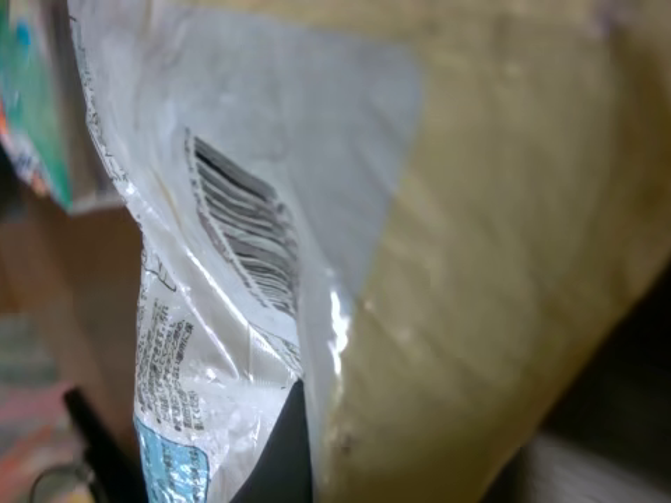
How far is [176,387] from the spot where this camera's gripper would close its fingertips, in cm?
4.4

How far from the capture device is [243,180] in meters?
0.08

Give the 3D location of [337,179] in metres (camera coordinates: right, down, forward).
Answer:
(0.000, -0.011, 0.072)

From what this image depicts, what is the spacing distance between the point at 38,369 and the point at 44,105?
3.039 feet

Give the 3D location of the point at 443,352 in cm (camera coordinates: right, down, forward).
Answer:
(1.6, 1.5, 6.7)

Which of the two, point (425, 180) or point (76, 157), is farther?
point (76, 157)

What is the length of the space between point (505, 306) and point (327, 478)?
0.113 ft

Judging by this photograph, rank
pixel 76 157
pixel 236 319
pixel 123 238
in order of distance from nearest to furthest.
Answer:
pixel 236 319 < pixel 76 157 < pixel 123 238

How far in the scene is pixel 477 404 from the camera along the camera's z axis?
68 mm

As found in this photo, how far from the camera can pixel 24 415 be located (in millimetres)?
895

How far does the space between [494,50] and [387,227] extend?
28 millimetres

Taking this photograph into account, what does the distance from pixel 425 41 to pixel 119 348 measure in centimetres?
30.3

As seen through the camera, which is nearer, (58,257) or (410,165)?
(410,165)

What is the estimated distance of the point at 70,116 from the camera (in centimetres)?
15.3

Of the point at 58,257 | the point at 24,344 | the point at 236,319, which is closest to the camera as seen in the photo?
the point at 236,319

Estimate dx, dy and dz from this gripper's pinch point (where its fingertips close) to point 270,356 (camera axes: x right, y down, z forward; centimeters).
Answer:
(-1.4, -1.2, 0.1)

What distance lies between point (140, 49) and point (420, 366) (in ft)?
0.30

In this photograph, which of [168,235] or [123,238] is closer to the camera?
[168,235]

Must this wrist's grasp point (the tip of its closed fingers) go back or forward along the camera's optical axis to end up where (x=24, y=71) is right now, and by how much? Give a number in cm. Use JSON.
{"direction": "forward", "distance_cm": 5.1}

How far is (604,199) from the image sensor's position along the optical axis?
0.199ft

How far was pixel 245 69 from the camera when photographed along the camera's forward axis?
8.1 cm

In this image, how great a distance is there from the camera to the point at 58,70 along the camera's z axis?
0.15 m

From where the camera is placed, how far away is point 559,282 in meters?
0.06

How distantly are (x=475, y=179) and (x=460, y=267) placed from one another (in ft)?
0.04

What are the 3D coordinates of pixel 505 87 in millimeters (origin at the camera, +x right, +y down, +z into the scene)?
(23, -22, 60)

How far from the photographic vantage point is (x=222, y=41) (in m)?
0.09

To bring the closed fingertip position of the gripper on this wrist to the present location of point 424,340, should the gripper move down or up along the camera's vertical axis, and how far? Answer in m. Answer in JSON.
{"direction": "up", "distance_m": 0.021}
